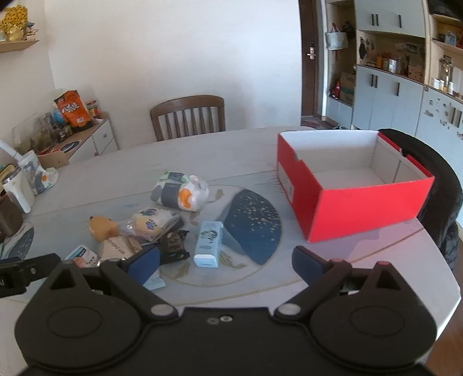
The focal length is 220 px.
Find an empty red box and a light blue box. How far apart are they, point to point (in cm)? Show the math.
Empty red box: at (351, 189), depth ~ 26.1 cm
Light blue box: at (208, 243), depth ~ 30.7 cm
Difference in the image plane ~ 21.3 cm
Depth difference = 30.7 - 26.1 = 4.6 cm
Straight-line distance = sqrt(difference in the image plane**2 + depth difference**2) = sqrt(21.3**2 + 4.6**2) = 21.8 cm
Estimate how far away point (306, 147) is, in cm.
44.1
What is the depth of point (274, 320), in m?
0.051
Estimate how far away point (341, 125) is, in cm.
258.1
